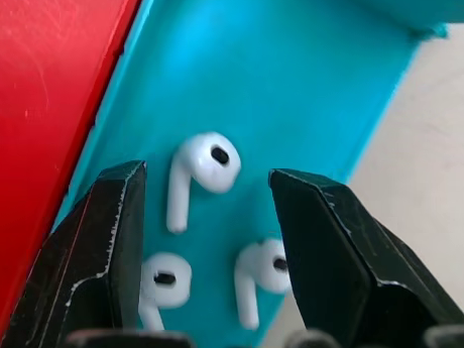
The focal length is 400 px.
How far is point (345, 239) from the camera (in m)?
0.068
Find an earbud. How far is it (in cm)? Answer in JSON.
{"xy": [197, 169], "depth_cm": 10.2}
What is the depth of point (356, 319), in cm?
6.4
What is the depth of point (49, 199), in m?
0.109
